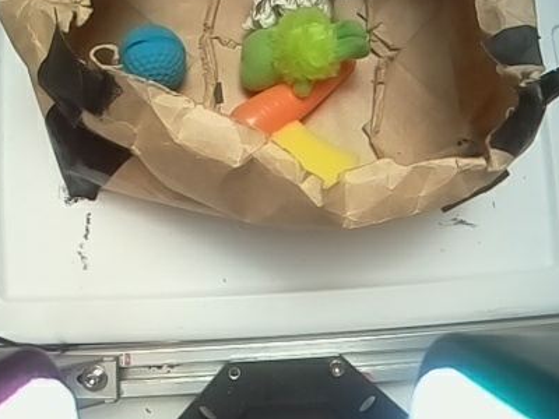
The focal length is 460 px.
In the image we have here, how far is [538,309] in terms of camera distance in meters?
0.319

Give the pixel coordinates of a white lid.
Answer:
(264, 264)

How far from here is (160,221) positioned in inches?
11.70

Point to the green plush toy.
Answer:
[301,46]

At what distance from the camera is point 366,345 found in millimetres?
305

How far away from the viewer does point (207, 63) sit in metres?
0.297
